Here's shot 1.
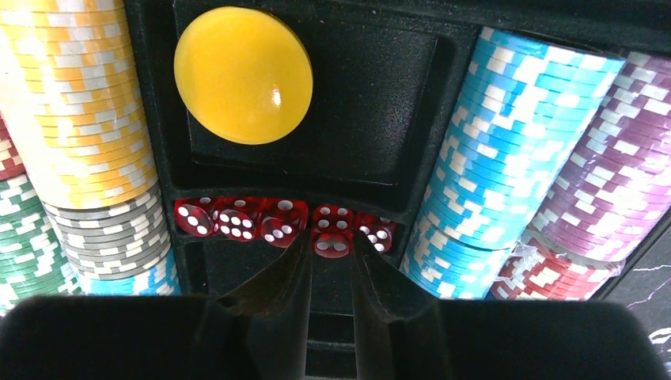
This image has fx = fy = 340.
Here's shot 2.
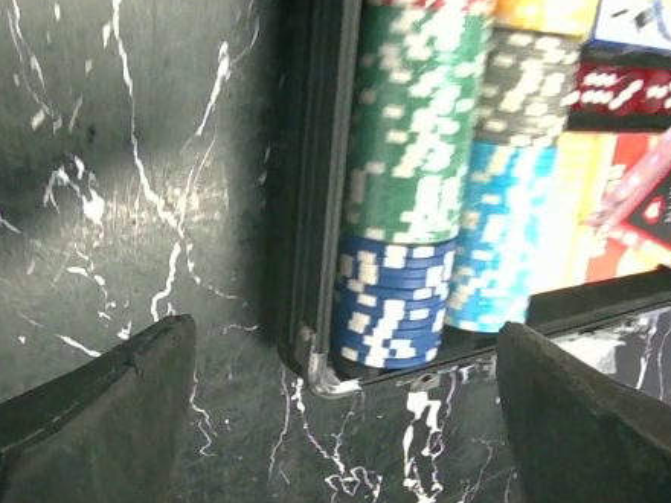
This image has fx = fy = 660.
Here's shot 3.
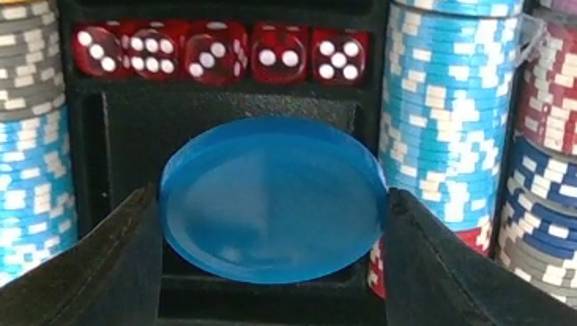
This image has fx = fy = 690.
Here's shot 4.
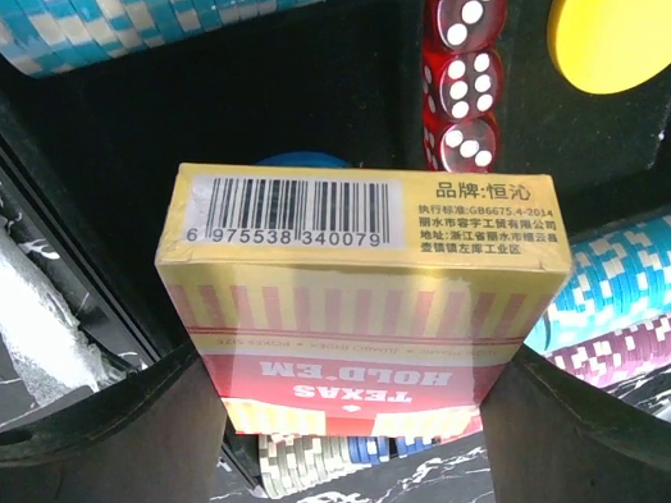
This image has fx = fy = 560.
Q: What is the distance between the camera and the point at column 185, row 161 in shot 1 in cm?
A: Approximately 14.2 cm
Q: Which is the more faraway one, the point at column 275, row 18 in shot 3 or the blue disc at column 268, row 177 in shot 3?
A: The point at column 275, row 18 in shot 3
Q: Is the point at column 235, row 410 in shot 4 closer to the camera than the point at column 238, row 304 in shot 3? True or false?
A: True
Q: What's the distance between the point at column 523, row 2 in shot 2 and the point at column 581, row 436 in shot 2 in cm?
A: Approximately 14.5 cm
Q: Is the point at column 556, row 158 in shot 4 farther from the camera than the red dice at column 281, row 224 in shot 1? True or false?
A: True
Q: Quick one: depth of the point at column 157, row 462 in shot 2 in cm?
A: Approximately 12.1 cm
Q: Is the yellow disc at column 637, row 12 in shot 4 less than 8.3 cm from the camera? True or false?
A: False
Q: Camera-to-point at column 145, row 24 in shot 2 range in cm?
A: Approximately 18.0 cm
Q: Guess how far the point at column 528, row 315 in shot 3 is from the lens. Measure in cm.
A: Approximately 8.2 cm
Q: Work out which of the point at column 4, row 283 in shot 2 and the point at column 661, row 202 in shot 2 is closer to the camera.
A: The point at column 4, row 283 in shot 2
